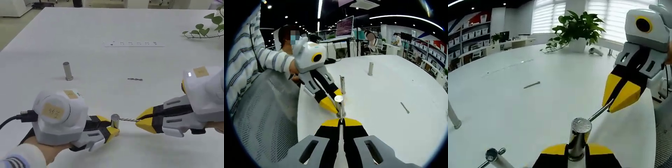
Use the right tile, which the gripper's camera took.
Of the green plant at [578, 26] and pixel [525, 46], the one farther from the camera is pixel [525, 46].
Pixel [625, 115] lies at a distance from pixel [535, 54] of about 63.3 cm.
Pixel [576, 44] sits 76.4 cm from the camera.
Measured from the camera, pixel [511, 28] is 444.2 cm away.
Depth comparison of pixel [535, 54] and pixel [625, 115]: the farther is pixel [535, 54].
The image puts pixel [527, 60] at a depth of 54.0 cm.
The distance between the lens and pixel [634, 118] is 18.1 cm.
